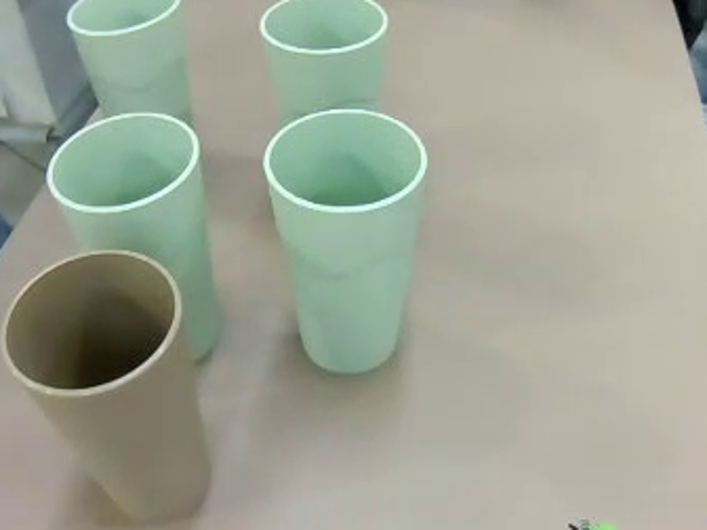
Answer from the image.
To put the mint cup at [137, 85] at the image centre by sliding the object itself, should it move left or right?
Options: left | right
Answer: right
After rotating the photo 90 degrees clockwise, is the mint cup lower or higher than the pale mint green matte tumbler at [348, 167]?
Options: higher | lower
Answer: higher
If objects are stored in an array ordered by image column, with index 0 at the left, which gets index 0: the pale mint green matte tumbler at [348, 167] or the tan-brown matte tapered tumbler at [95, 337]?
Options: the pale mint green matte tumbler | the tan-brown matte tapered tumbler
Answer: the tan-brown matte tapered tumbler
If this photo were printed mirror-reversed across a two-page spread, which page would the tan-brown matte tapered tumbler at [95, 337] be on, right or left?
Options: right | left
Answer: right
Viewing this photo on a small screen that starts at the top and scrolls down, which of the tan-brown matte tapered tumbler at [95, 337] or the pale mint green matte tumbler at [348, 167] comes into view first?
Options: the pale mint green matte tumbler | the tan-brown matte tapered tumbler
Answer: the pale mint green matte tumbler
